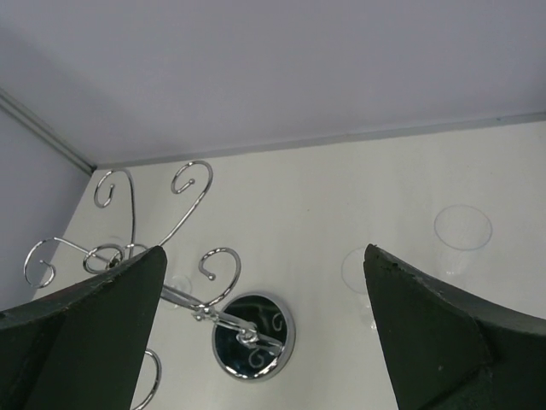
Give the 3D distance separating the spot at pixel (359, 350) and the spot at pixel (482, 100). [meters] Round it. Estimated: 0.51m.
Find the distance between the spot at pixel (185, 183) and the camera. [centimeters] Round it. It's 82cm away.
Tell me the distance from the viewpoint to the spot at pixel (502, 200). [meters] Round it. The camera is 0.55m from the spot at pixel (502, 200).
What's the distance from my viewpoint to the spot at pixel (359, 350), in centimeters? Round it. Roughly 51cm.
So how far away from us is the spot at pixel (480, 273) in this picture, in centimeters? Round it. About 51cm.
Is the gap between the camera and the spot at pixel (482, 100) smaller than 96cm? Yep
